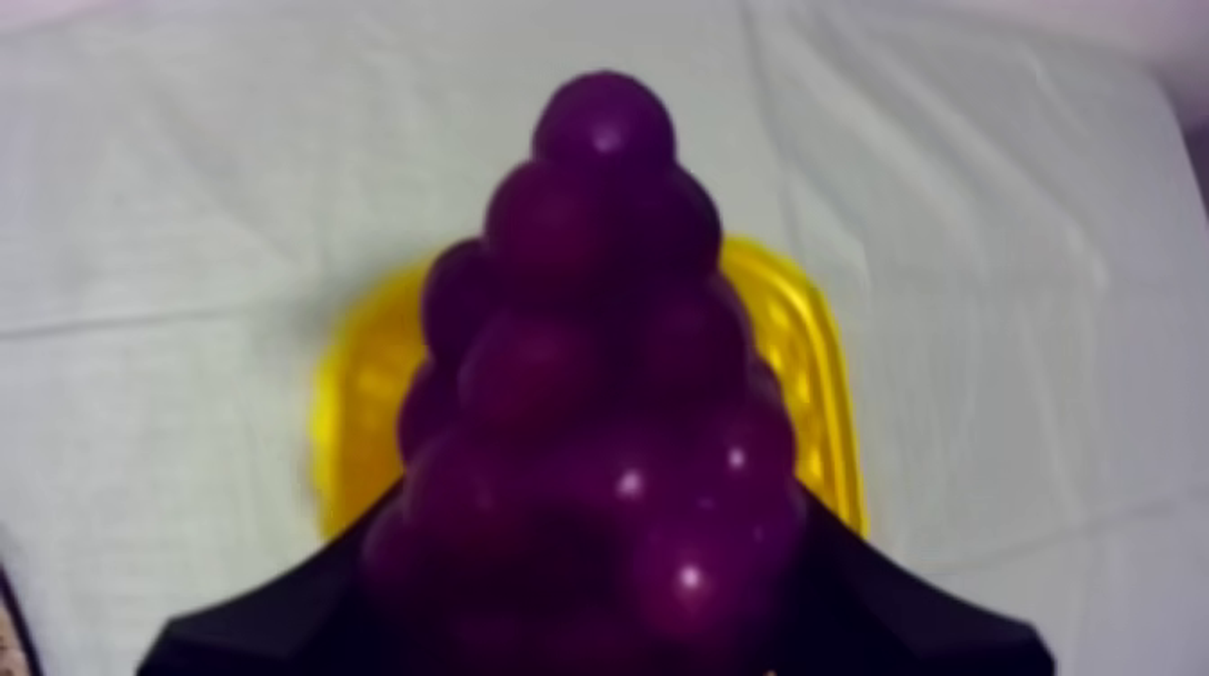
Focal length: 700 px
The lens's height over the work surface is 31.6 cm.
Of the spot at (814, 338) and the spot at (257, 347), the spot at (814, 338) is higher.
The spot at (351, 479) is 10.5 cm above the work surface.
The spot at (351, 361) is 10.6 cm above the work surface.
